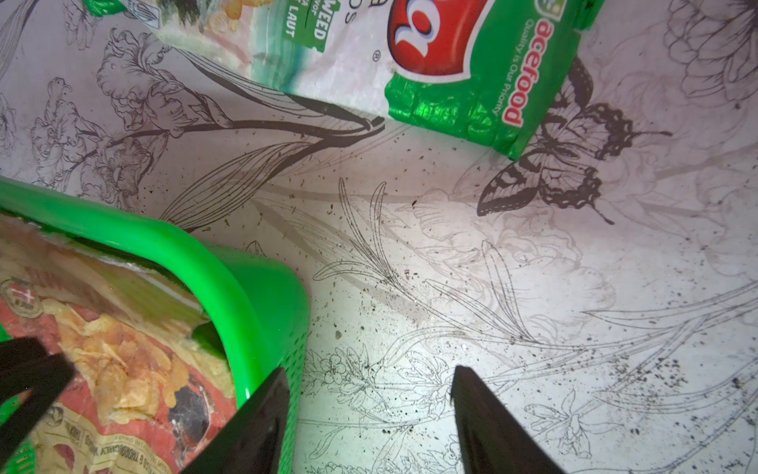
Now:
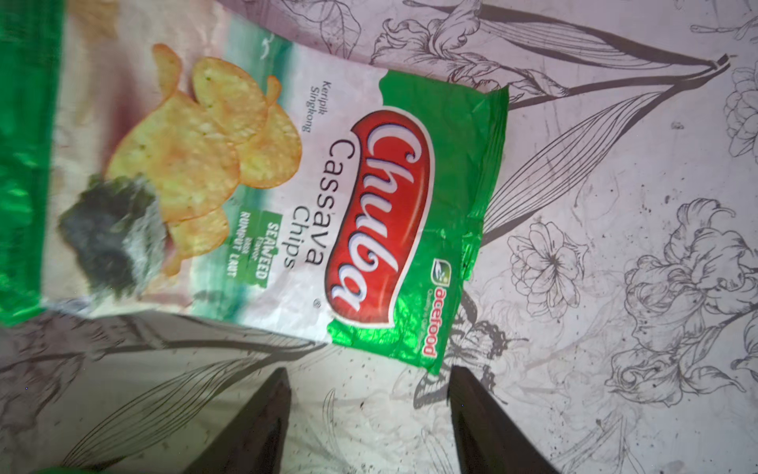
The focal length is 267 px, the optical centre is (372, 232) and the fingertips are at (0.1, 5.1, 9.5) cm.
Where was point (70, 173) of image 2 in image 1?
out of view
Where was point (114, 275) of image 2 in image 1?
out of view
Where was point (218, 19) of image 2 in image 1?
out of view
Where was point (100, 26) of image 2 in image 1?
out of view
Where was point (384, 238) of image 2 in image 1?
out of view
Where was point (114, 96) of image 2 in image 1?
out of view
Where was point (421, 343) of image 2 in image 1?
[502, 104]
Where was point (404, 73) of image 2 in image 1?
out of view
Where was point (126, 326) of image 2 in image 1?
[199, 105]
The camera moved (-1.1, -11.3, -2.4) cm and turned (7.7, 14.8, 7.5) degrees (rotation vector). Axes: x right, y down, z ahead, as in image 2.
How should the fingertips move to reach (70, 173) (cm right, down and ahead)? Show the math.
In image 1: out of view, so can't triangulate
Estimated depth ≈ 13.3 cm
Right of the camera ≈ -15.1 cm
Down from the camera ≈ -2.7 cm
Offset = (right, down, depth) − fingertips = (-15.1, -2.7, 13.3) − (0.1, 5.1, 9.5) = (-15.2, -7.8, 3.8) cm
Between the fingers? no
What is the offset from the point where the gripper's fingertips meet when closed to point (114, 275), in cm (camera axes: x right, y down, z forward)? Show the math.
In image 1: out of view, so can't triangulate
Estimated depth ≈ 15.4 cm
Right of the camera ≈ -14.9 cm
Down from the camera ≈ 2.3 cm
Offset = (right, down, depth) − fingertips = (-14.9, 2.3, 15.4) − (0.1, 5.1, 9.5) = (-15.0, -2.8, 5.9) cm
Between the fingers? no
